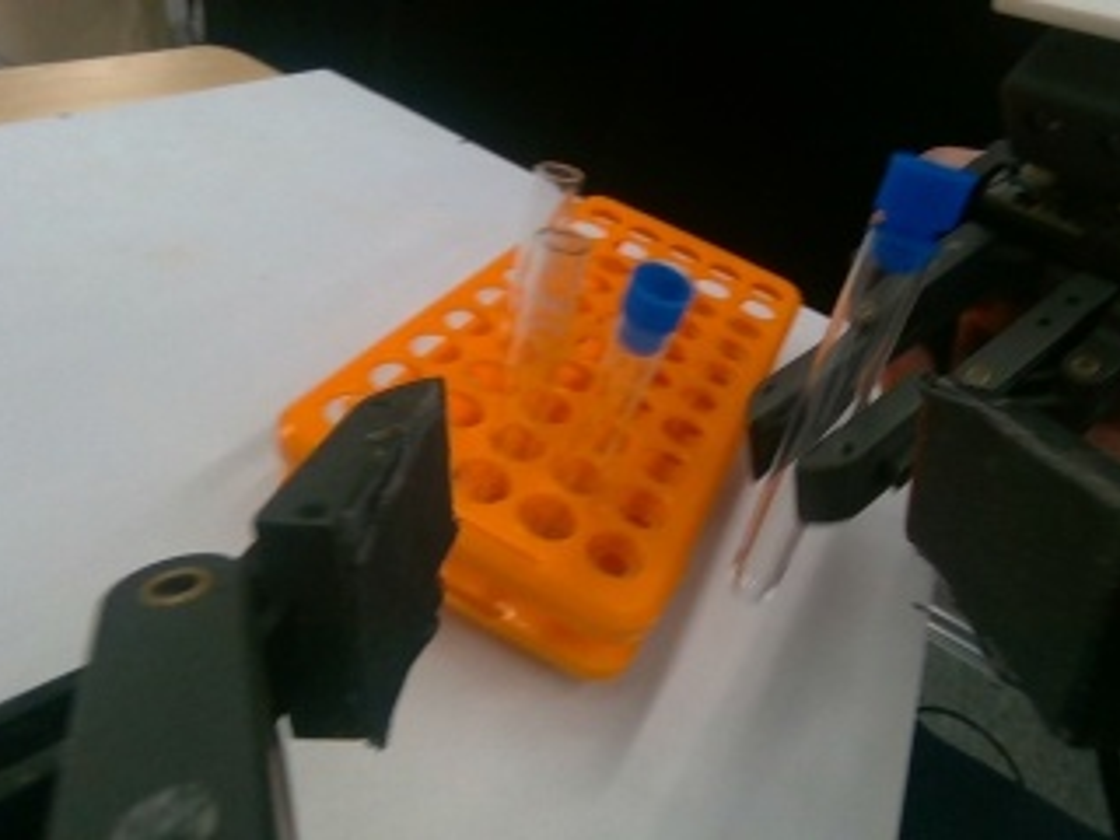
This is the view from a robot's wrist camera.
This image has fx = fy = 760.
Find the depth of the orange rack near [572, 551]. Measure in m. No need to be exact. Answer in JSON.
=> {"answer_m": 0.21}
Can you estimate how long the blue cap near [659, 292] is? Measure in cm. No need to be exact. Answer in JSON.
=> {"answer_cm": 2}
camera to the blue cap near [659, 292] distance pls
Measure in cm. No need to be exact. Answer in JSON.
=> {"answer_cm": 19}
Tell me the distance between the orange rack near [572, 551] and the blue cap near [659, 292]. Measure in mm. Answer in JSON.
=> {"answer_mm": 77}
